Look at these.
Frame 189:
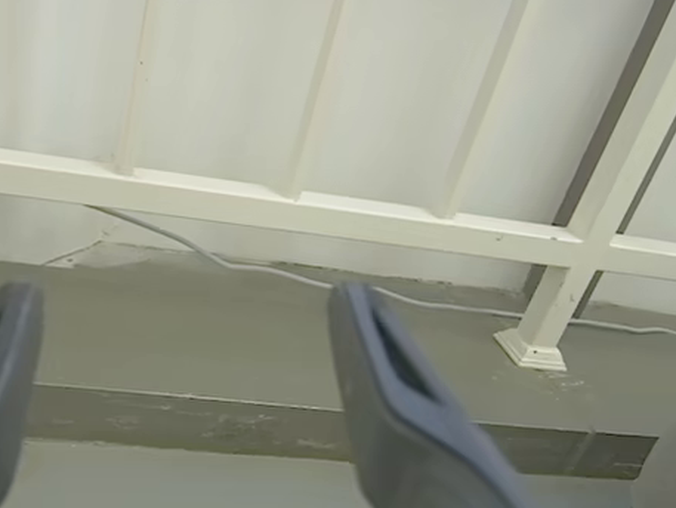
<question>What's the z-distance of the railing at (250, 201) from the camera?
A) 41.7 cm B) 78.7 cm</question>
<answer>B</answer>
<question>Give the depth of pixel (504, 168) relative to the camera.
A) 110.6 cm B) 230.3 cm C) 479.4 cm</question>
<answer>A</answer>
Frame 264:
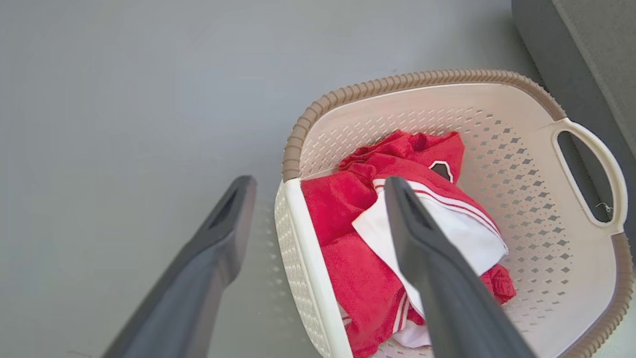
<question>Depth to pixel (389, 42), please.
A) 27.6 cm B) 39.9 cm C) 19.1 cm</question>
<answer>B</answer>
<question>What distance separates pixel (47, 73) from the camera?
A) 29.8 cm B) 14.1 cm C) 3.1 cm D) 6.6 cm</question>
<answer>A</answer>
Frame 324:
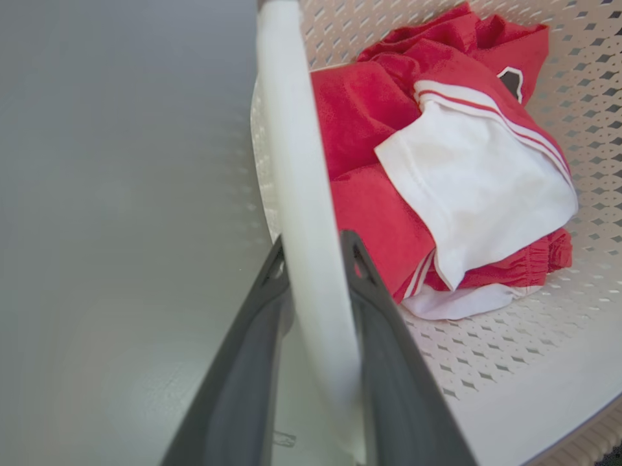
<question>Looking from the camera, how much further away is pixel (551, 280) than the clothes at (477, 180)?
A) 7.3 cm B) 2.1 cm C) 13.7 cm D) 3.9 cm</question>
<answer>D</answer>
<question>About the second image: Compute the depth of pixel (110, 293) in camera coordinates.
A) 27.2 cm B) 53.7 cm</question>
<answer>A</answer>
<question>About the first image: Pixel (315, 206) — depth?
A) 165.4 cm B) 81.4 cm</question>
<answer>B</answer>
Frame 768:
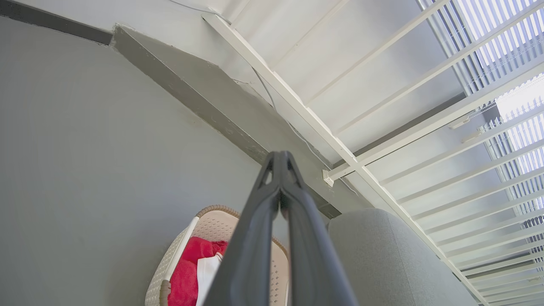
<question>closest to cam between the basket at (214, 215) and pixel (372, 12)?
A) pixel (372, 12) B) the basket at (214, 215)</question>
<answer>B</answer>
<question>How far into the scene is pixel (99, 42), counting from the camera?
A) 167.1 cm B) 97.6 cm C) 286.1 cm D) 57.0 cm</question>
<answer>D</answer>
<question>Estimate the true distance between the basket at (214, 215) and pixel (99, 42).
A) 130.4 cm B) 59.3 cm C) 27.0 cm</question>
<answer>B</answer>
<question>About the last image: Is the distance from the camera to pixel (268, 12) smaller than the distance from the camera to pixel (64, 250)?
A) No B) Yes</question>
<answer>A</answer>
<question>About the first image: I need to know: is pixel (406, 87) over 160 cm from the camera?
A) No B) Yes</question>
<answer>A</answer>
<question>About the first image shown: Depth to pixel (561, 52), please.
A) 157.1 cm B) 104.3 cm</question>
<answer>B</answer>
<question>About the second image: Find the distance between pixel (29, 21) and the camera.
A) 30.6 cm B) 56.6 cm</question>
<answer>A</answer>
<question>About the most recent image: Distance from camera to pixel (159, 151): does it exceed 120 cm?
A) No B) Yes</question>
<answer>A</answer>
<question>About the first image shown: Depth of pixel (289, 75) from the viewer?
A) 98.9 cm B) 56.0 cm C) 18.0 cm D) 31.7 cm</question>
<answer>A</answer>
